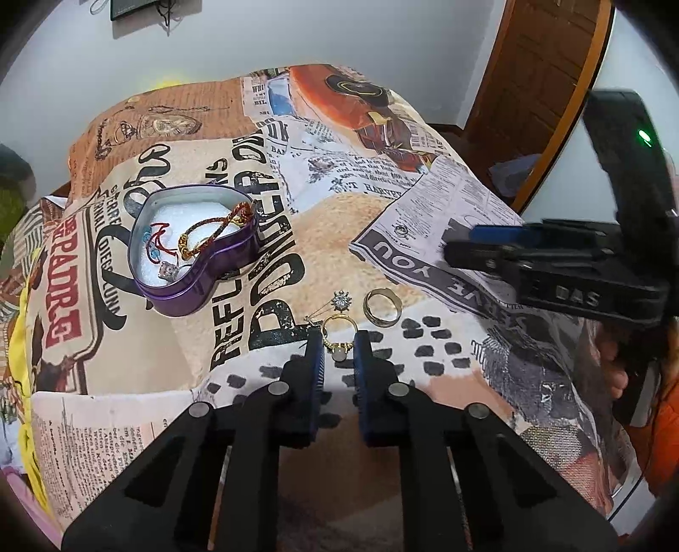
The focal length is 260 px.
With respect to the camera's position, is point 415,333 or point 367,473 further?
point 415,333

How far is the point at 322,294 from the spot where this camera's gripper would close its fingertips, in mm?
27

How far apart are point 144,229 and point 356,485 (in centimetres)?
20.7

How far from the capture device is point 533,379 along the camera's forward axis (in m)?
0.10

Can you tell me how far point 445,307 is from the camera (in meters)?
0.14

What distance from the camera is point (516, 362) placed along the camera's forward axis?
116 mm

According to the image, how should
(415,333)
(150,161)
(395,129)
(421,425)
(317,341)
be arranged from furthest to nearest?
(395,129) → (150,161) → (415,333) → (317,341) → (421,425)

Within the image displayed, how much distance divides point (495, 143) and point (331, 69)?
5.258 ft

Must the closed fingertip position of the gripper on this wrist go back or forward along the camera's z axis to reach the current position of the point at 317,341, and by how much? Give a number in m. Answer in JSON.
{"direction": "back", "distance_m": 0.021}

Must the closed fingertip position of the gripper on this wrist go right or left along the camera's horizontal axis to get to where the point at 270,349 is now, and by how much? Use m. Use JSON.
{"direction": "left", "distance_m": 0.032}

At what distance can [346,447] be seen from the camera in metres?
0.09

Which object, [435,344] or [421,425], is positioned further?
[435,344]

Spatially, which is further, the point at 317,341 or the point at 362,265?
the point at 362,265

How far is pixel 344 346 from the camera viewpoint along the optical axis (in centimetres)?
12.1

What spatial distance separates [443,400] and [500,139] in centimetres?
204.6

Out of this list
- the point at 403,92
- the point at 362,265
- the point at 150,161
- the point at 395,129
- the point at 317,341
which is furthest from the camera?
the point at 403,92

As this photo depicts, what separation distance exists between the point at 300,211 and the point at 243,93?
51.3cm

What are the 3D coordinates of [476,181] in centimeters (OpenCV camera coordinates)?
(20.0, -13.6, 33.0)

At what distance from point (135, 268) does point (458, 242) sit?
0.675 ft

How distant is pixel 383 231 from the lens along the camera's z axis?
191mm

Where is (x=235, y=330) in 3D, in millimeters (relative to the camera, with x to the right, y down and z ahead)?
(-58, 31, 134)

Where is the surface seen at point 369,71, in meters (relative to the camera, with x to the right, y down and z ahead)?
(0.171, -1.171, 1.173)

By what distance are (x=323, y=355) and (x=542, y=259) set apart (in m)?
0.11

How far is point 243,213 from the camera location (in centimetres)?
15.8

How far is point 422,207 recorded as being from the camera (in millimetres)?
250

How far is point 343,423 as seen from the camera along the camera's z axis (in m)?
0.09

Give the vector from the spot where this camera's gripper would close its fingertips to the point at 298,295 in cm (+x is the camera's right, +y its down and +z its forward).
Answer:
(-2.2, -2.3, 0.5)
